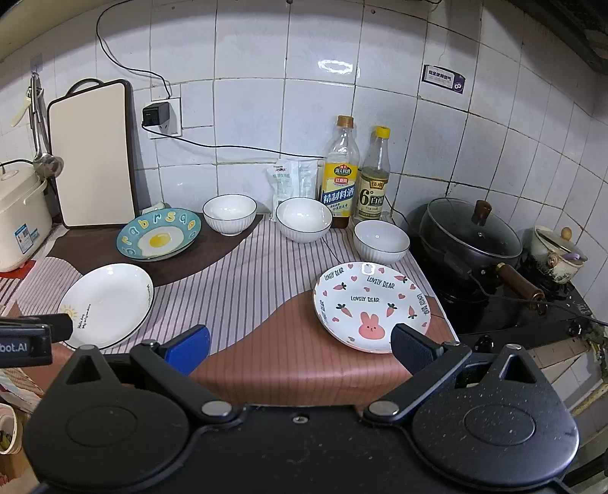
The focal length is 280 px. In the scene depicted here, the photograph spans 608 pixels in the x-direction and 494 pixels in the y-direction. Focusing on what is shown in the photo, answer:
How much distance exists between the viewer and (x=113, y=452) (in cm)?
3.5

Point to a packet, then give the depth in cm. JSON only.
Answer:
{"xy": [293, 179], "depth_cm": 64.4}

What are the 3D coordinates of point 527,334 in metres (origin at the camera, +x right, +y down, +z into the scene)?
(0.553, 0.180, 0.489)

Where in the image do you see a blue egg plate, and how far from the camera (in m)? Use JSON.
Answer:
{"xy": [160, 238], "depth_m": 0.592}

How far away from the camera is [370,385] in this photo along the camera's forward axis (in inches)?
15.25

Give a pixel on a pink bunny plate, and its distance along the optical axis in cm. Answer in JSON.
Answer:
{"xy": [371, 304], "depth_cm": 48.1}

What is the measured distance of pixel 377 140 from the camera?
580 mm

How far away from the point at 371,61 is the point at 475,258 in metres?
0.475

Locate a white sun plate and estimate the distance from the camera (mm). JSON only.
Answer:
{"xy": [108, 304], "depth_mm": 426}

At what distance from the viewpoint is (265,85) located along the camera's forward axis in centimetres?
52.5

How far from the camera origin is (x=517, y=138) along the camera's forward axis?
1.921 feet

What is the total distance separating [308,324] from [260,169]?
1.297ft

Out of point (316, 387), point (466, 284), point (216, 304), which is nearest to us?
point (316, 387)

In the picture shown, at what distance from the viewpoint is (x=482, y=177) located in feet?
2.189

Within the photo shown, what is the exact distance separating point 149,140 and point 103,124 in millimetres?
134

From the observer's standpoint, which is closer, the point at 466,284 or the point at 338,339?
the point at 338,339

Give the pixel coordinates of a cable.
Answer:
(236, 146)

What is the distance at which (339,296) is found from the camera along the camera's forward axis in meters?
0.492

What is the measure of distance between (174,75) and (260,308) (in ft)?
1.756

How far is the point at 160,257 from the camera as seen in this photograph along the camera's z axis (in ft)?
1.662

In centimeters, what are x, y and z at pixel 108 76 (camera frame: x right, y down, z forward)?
(-45.0, -43.5, 44.9)

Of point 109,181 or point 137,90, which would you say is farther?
point 109,181

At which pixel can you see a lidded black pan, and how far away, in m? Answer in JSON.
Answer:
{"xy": [473, 234], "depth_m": 0.504}
